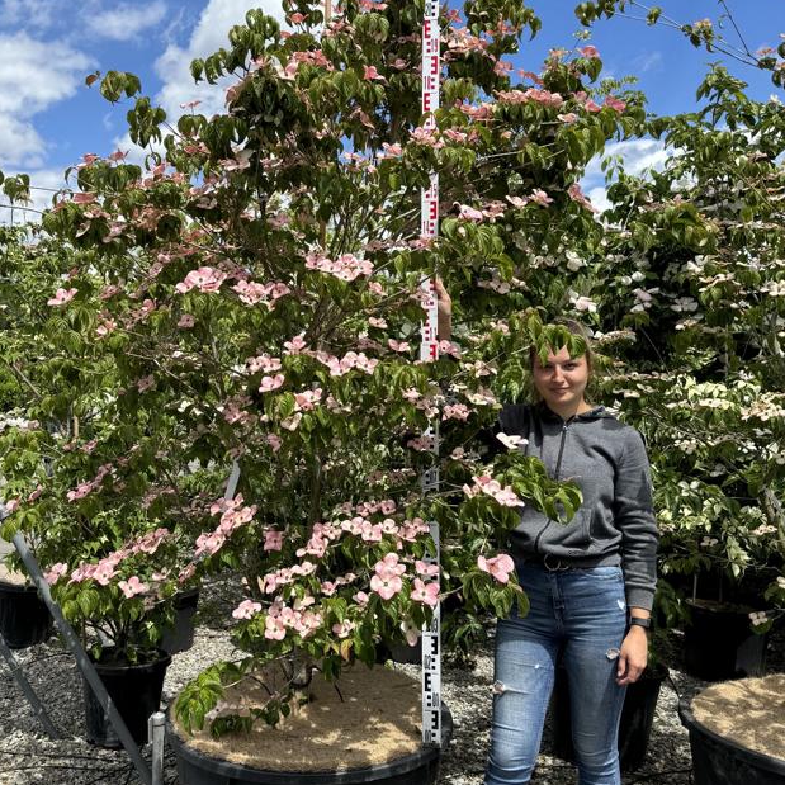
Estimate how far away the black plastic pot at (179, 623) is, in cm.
525.0
